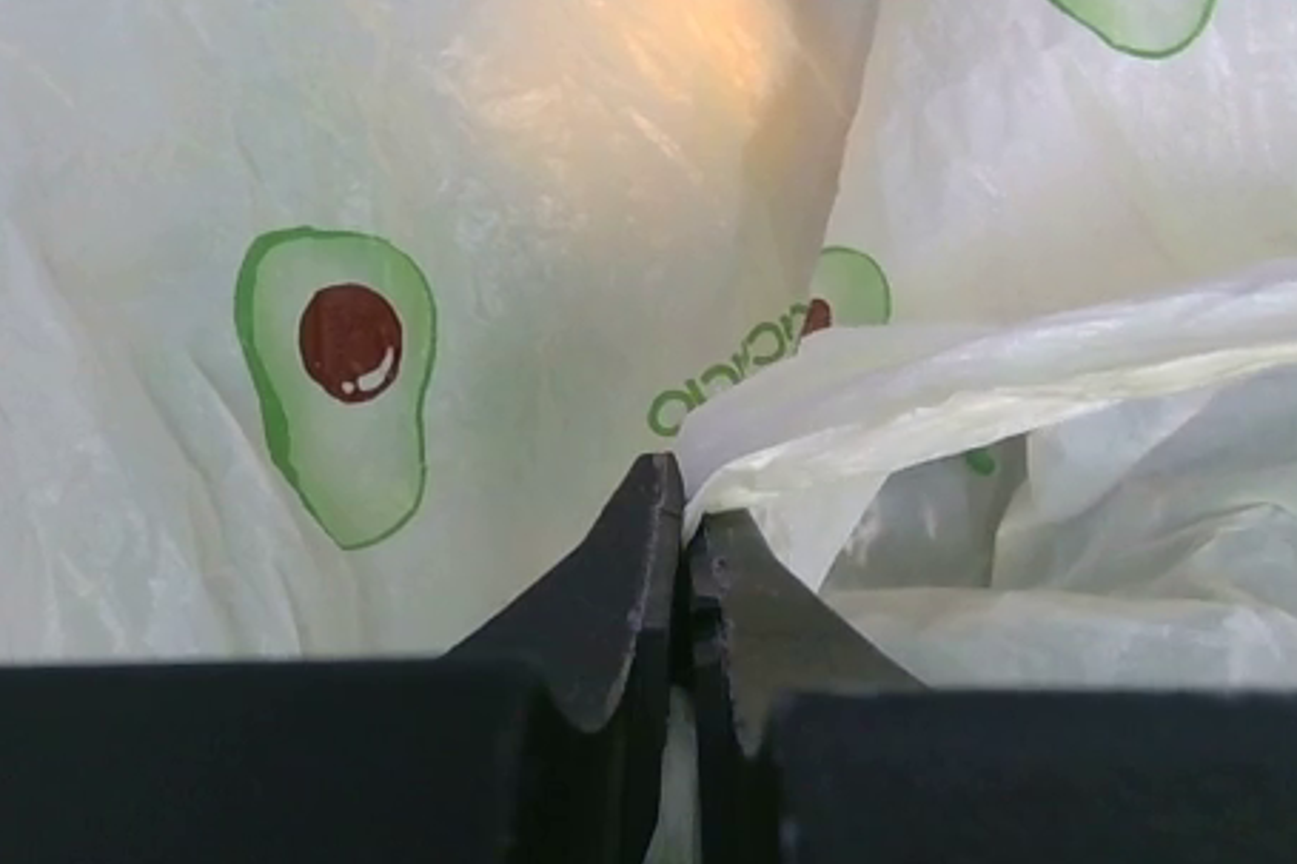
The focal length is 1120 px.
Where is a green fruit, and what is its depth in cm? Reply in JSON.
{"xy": [334, 309], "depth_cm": 27.8}
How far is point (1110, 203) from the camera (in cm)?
19.1
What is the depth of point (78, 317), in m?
0.26
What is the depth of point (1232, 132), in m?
0.19
